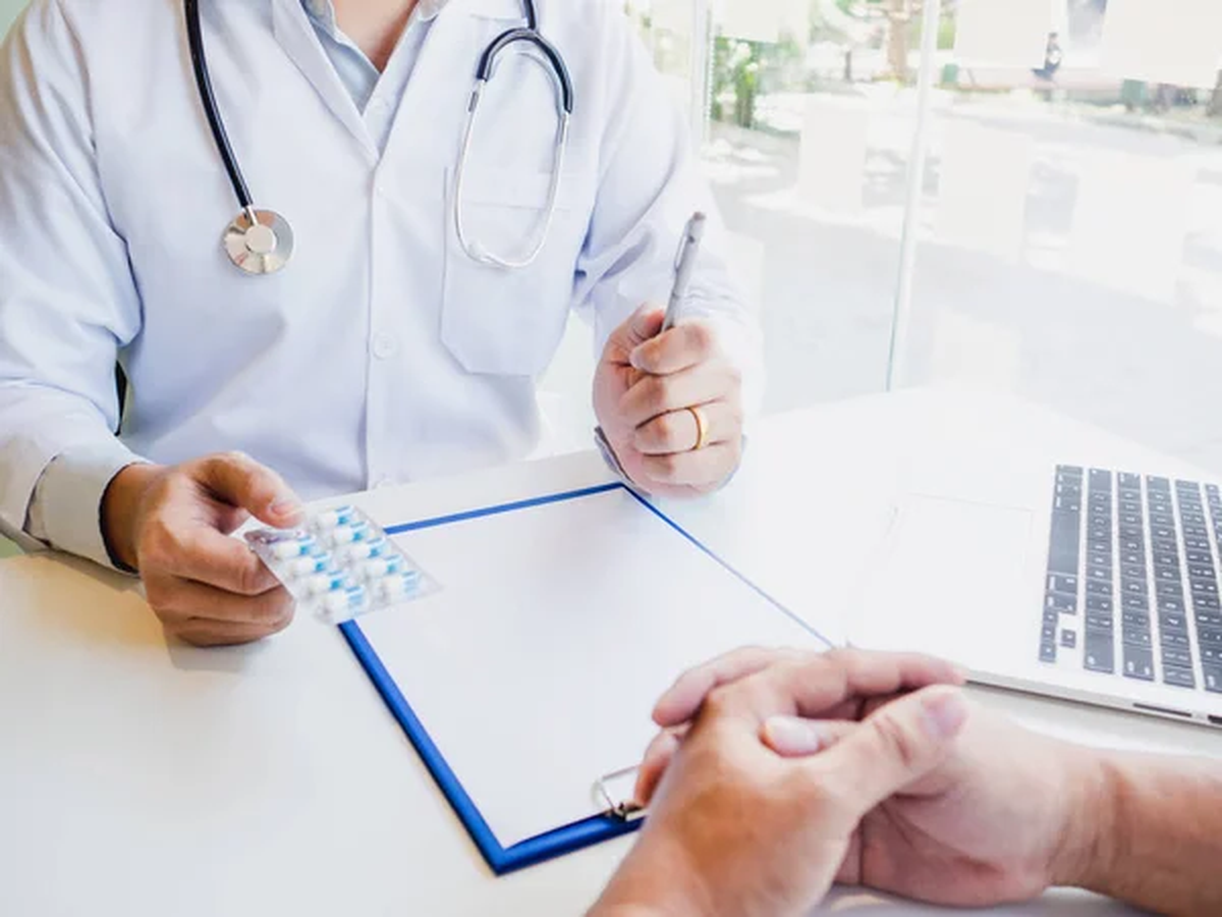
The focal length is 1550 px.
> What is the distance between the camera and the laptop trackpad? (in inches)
About 37 inches.
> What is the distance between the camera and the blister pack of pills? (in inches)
About 35 inches.
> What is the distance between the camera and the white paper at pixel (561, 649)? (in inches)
About 35 inches.
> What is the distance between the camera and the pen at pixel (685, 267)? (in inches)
About 39 inches.
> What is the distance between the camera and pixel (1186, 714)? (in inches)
About 33 inches.
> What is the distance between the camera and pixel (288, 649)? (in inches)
About 34 inches.
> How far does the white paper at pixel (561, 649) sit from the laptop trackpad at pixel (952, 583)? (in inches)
Roughly 10 inches in a straight line.
